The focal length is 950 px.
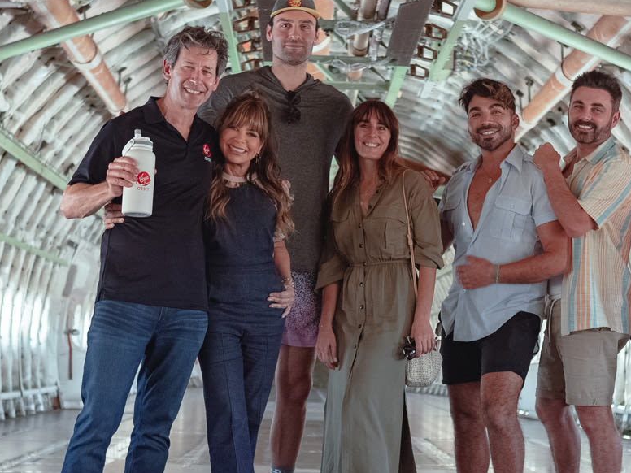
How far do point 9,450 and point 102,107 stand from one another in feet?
17.5

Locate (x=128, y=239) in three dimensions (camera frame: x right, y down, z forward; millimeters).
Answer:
(-675, 11, 3489)

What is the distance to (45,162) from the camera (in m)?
11.8

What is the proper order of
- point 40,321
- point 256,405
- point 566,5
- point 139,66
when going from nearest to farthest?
point 256,405
point 566,5
point 139,66
point 40,321

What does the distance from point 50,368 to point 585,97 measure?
12.2 meters

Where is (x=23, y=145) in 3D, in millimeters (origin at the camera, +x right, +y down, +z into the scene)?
(-3216, -1000, 10772)

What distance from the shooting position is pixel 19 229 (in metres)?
12.4

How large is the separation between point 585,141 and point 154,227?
1954mm

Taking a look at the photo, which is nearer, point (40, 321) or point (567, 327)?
point (567, 327)

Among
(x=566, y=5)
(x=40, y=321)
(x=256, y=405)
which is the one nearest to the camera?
(x=256, y=405)

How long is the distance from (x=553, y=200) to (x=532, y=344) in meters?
0.61

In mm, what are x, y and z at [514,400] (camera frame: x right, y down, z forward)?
(797, 657, 3766)

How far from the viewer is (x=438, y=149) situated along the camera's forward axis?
1590 cm

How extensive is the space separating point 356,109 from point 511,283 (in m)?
0.97

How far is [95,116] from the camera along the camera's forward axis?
12.5 metres

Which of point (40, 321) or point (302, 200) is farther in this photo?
point (40, 321)

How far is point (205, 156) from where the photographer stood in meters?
3.67

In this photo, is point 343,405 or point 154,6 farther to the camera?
point 154,6

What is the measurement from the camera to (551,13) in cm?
968

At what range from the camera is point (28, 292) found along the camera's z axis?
13.7 meters

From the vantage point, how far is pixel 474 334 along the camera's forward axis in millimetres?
3922

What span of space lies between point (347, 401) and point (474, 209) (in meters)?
1.03

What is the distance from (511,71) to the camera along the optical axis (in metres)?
11.3
